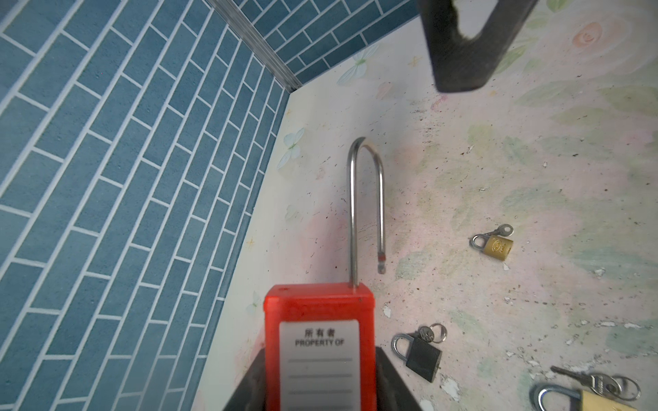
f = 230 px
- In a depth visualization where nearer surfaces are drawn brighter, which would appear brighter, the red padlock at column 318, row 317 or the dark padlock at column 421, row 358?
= the red padlock
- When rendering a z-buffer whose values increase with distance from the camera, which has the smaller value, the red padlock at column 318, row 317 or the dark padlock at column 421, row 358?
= the red padlock
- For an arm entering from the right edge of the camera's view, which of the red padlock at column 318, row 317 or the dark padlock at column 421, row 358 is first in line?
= the dark padlock
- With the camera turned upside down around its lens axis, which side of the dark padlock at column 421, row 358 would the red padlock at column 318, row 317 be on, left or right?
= right
